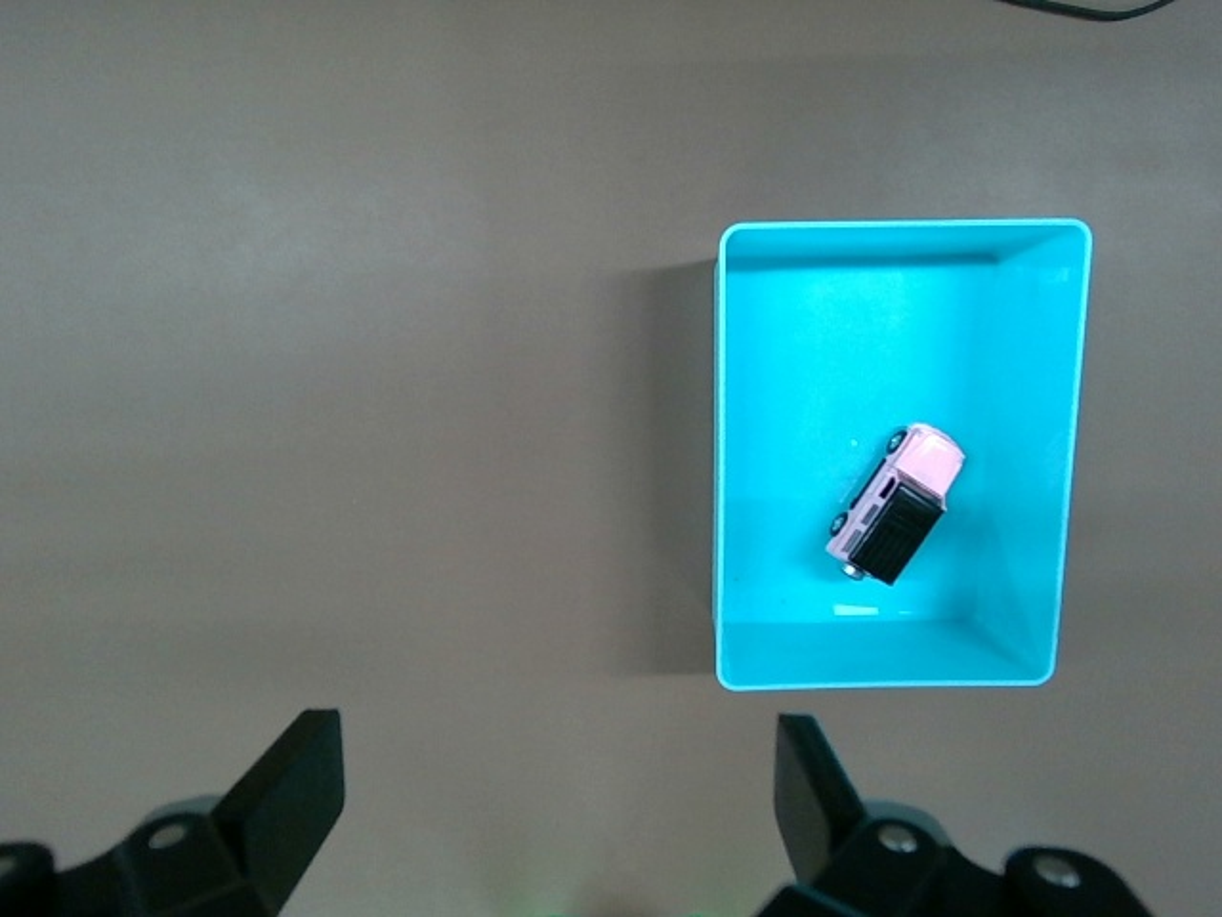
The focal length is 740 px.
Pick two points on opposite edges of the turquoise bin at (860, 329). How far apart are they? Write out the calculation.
True size: about 30.9 cm
Edge pixels: (903, 222), (903, 684)
Apparent size = 684 - 222 = 462 px
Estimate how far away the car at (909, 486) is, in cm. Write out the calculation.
True size: about 12.3 cm
Edge pixels: (848, 575), (945, 434)
Apparent size = sqrt((945 - 848)^2 + (575 - 434)^2) = 171 px
Distance from the camera = focal length * true size / apparent size = 740 * 12.3 / 171 = 53.2 cm
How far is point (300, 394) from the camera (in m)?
0.56
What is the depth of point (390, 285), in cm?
55.1
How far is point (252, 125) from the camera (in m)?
0.53
